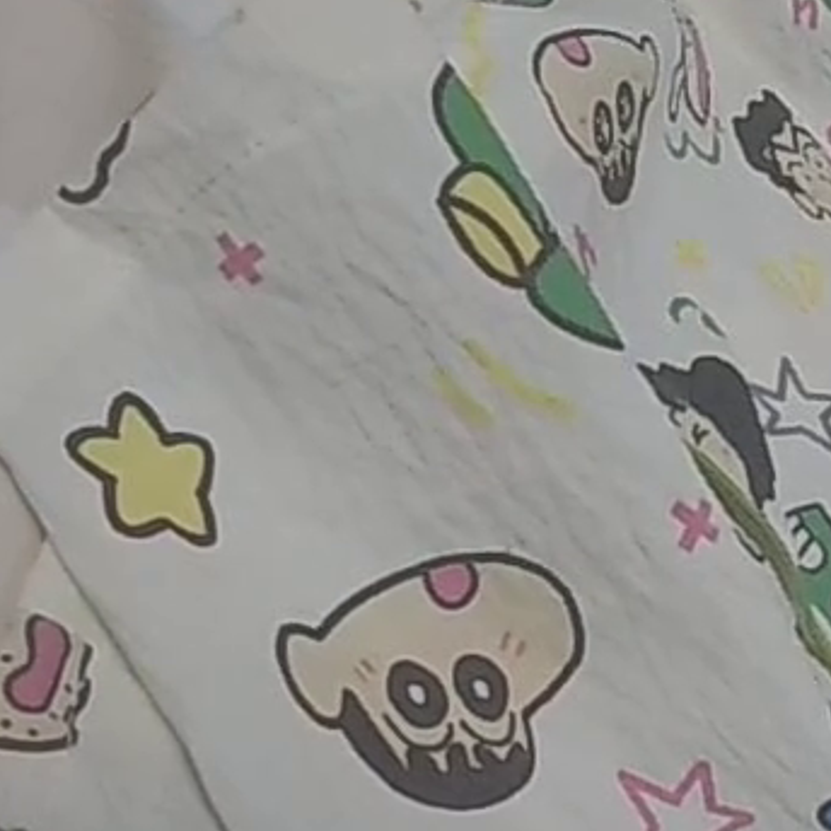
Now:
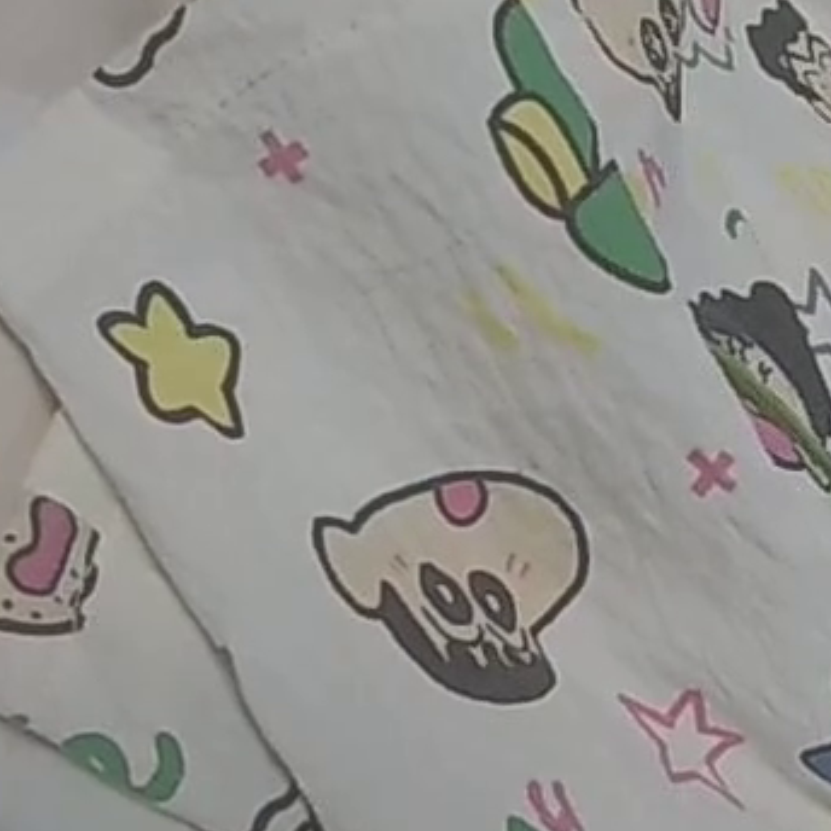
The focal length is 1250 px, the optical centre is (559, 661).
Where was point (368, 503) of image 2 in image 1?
[340, 604]
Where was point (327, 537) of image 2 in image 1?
[290, 646]
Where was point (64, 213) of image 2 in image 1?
[37, 330]
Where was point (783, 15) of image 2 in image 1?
[769, 107]
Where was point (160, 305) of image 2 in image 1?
[132, 417]
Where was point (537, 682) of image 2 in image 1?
[507, 779]
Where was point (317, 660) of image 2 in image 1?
[278, 772]
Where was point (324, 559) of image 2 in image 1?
[286, 669]
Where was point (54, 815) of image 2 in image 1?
out of view
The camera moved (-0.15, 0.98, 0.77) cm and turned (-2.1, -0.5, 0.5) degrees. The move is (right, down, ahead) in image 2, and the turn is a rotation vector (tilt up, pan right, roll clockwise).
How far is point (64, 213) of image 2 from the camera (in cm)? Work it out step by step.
In image 1: (37, 330)
Lens distortion: too large to triangulate
Depth by eye ≈ 15.5 cm
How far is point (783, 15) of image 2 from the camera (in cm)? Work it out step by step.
In image 1: (769, 107)
Lens distortion: too large to triangulate
Depth by eye ≈ 33.3 cm
